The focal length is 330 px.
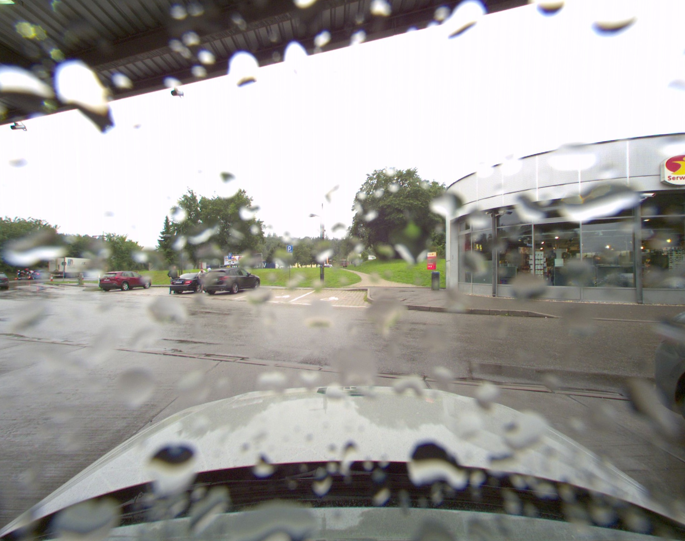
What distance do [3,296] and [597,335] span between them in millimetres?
44556

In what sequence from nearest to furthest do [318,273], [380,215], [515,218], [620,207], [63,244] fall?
[620,207] < [515,218] < [318,273] < [380,215] < [63,244]

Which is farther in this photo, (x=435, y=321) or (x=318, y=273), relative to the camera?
(x=318, y=273)

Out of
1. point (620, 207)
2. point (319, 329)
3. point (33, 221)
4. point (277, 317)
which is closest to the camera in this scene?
point (319, 329)

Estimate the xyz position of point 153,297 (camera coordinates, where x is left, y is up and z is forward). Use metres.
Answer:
(11.52, -1.58, 19.75)

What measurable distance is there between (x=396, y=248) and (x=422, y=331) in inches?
1696

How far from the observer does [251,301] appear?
1564 cm

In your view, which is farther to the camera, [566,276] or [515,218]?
[515,218]

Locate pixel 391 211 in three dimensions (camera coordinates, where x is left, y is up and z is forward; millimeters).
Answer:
(-6120, 7337, 41295)

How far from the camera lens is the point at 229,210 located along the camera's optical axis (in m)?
49.1

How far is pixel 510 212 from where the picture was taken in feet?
44.9

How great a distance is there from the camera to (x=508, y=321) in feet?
28.6

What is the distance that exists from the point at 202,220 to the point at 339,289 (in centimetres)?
4096

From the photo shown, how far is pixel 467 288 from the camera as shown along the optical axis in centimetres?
1588

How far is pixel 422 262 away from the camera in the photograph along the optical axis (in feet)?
119

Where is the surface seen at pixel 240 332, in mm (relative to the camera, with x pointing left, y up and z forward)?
(2359, -1418, 7549)

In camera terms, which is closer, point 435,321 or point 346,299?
point 435,321

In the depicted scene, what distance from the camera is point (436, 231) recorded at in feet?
140

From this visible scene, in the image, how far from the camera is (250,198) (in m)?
53.7

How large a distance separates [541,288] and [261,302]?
11324 mm

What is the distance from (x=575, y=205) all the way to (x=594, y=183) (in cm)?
93

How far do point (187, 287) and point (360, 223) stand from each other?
87.7ft

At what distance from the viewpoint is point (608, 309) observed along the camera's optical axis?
994 centimetres
